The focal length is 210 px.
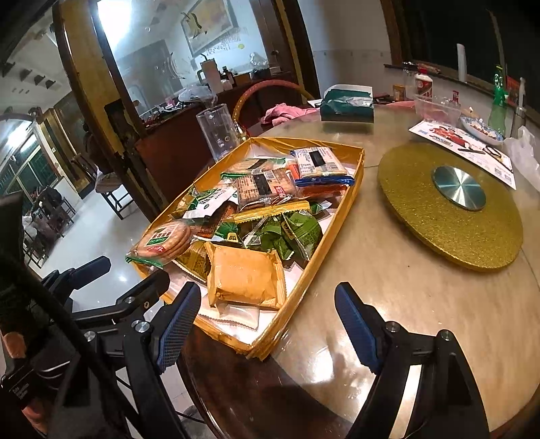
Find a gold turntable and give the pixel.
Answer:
(452, 202)

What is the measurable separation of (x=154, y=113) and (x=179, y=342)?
1360mm

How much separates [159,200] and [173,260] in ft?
3.723

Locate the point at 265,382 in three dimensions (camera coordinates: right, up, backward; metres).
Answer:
(-0.002, -0.154, -0.167)

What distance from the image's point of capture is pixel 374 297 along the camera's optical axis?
200 millimetres

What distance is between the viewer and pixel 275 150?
37.0 centimetres

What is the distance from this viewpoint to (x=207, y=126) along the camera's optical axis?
426 mm

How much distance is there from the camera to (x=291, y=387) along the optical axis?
0.519ft

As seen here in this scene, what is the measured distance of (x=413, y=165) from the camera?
11.75 inches

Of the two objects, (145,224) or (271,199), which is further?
(145,224)

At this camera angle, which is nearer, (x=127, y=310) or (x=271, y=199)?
(x=127, y=310)

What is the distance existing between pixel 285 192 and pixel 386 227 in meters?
0.156

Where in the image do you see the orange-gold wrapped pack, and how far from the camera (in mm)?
[244, 277], 171 mm

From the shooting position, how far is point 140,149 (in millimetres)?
962

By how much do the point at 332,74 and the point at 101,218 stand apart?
10.700 ft

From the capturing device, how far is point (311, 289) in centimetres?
22.8

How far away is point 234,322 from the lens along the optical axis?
176mm

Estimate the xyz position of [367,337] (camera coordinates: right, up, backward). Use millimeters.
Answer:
(43, -47, -73)

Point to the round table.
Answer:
[422,304]

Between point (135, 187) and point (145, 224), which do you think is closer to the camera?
point (135, 187)
